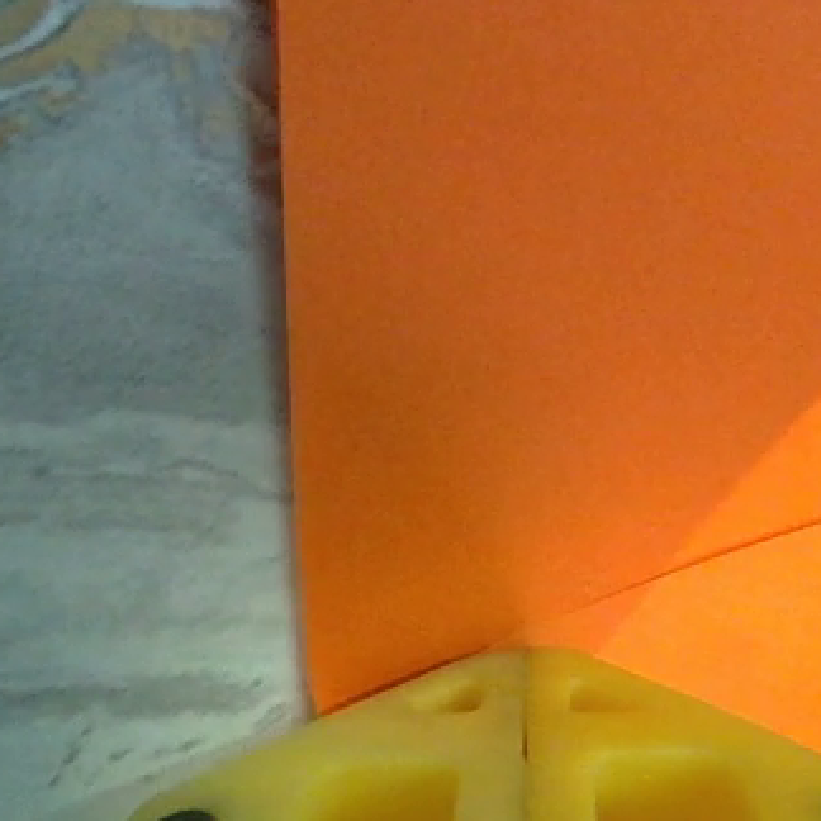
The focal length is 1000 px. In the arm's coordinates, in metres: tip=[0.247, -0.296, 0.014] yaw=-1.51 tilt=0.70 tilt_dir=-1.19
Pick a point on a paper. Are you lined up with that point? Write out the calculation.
Paper: pixel (667, 153)
Where the gripper would land if lowered vertically: (508, 700)
Offset right in the image ≈ 0.017 m
Offset up in the image ≈ 0.050 m
Image right, in the arm's axes = (cos(yaw), sin(yaw)) = (cos(-1.51), sin(-1.51)) = (0.061, -0.998)
Image up, in the arm's axes = (-sin(yaw), cos(yaw)) = (0.998, 0.061)
Move = offset right × image right + offset up × image up = 0.017 × (0.061, -0.998) + 0.050 × (0.998, 0.061) = (0.051, -0.014) m
Target = tip + move = (0.247, -0.296) + (0.051, -0.014) = (0.298, -0.310) m
Distance to move = √(0.051² + (-0.014)²) = 0.053 m
Lined up (within 0.02 m)? 0.053 ≥ 0.02, so no
